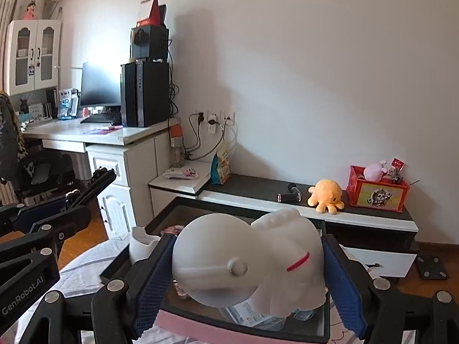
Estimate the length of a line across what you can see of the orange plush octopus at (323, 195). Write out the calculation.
True size ≈ 16.4 cm
Endpoints: (310, 195), (342, 197)
Apparent size = √((342 - 310)² + (197 - 195)²) = 32 px
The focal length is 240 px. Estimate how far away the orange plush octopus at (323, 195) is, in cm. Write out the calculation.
Depth = focal length · true size / apparent size = 240 · 16.4 / 32 = 123.0 cm
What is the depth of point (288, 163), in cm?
141.6
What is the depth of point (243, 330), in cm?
20.5
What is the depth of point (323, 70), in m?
1.184
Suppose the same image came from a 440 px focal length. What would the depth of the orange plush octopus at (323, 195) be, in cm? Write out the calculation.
Depth = focal length · true size / apparent size = 440 · 16.4 / 32 = 225.5 cm
